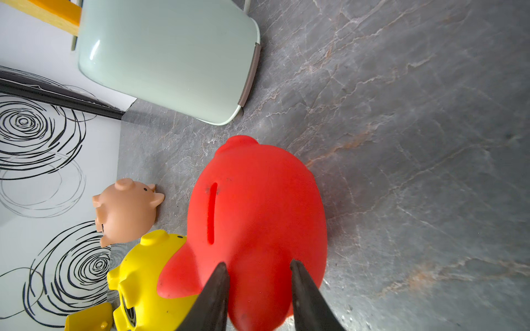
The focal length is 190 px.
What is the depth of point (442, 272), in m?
0.117
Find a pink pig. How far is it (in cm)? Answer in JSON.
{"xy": [126, 205], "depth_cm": 34.7}
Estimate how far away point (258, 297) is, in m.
0.078
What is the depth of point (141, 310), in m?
0.204
